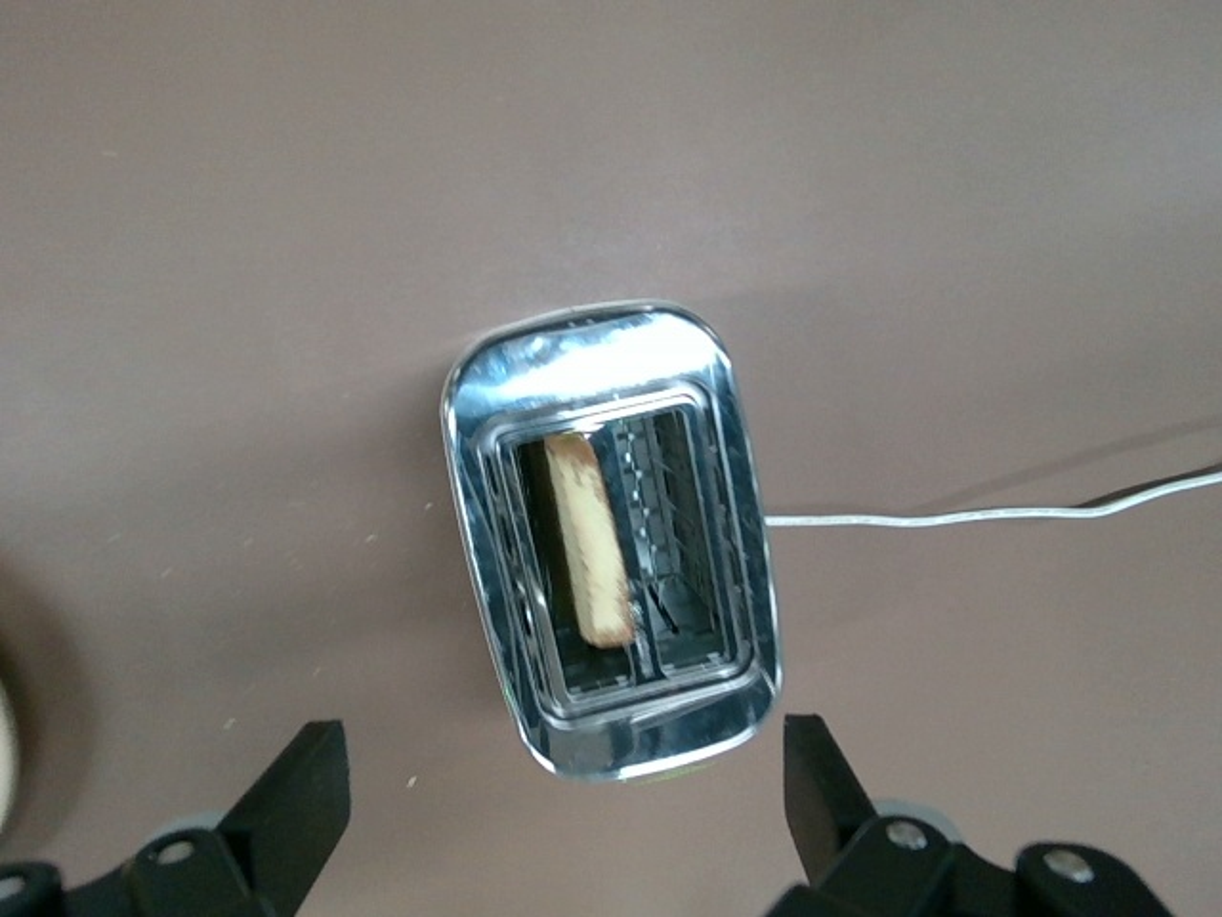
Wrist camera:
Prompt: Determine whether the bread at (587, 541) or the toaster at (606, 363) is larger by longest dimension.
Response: The toaster is bigger in reality.

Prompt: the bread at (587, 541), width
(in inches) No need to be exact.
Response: Close to 1 inch.

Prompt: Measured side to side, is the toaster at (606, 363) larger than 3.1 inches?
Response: Yep.

